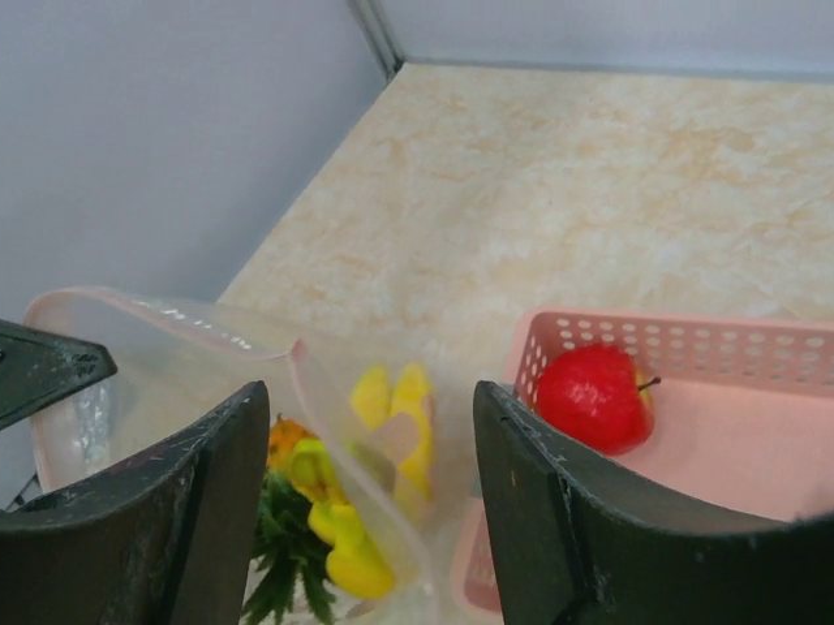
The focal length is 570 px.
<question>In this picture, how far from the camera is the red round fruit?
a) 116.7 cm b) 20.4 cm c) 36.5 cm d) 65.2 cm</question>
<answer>c</answer>
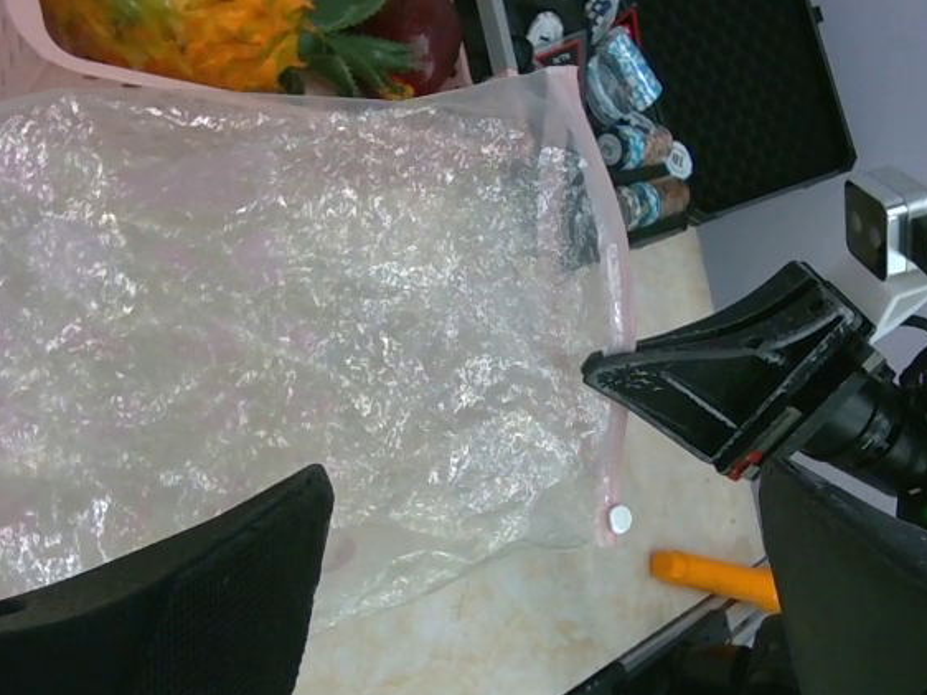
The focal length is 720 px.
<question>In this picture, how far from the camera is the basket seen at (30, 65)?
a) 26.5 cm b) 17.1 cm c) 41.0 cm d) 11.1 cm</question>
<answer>a</answer>
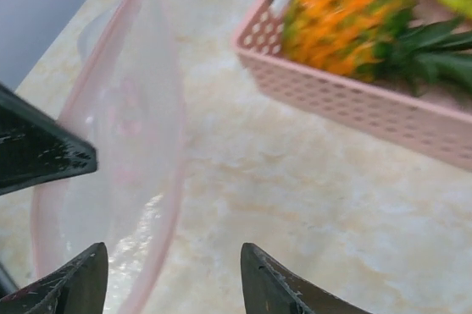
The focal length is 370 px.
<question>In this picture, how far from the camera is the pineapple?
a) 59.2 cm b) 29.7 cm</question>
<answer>b</answer>
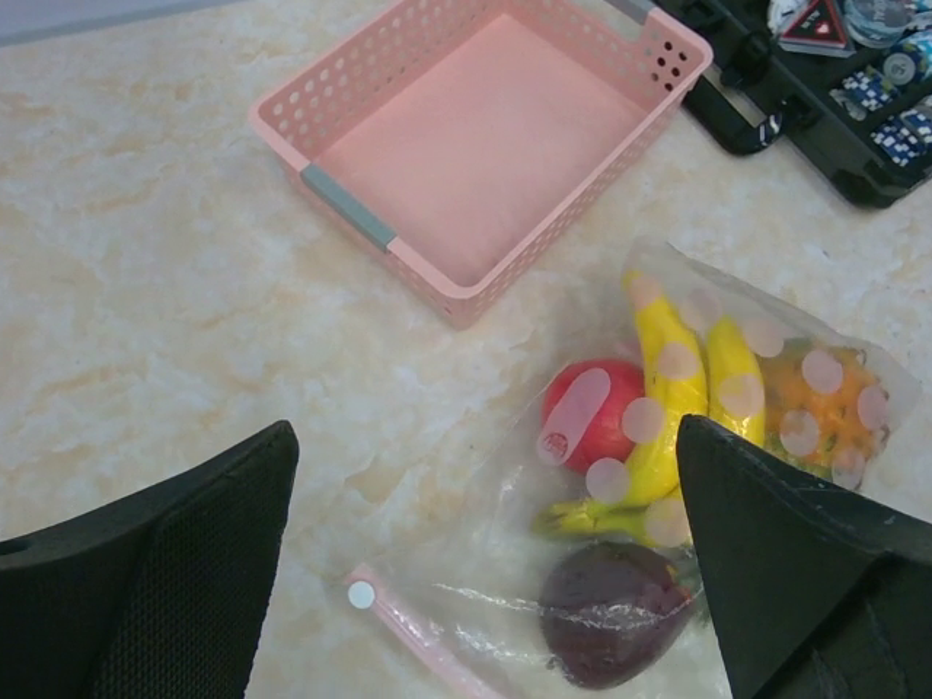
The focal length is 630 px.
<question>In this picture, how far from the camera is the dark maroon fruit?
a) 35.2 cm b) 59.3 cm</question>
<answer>a</answer>
